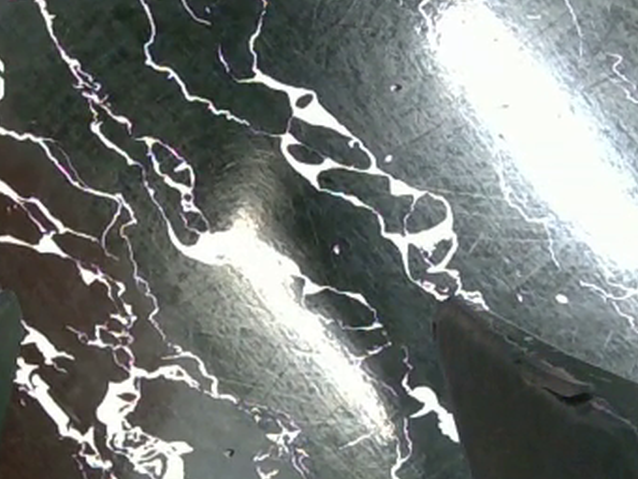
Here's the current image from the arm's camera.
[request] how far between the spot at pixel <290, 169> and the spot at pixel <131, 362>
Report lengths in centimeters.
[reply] 10.2 centimeters
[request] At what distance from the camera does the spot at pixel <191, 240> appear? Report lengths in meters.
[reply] 0.281 meters
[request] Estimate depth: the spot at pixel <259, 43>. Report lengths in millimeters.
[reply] 266 millimeters
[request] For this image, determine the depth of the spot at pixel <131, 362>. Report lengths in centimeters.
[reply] 29.2 centimeters
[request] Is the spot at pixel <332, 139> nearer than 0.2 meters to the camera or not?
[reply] No
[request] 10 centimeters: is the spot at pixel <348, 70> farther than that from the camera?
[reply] Yes
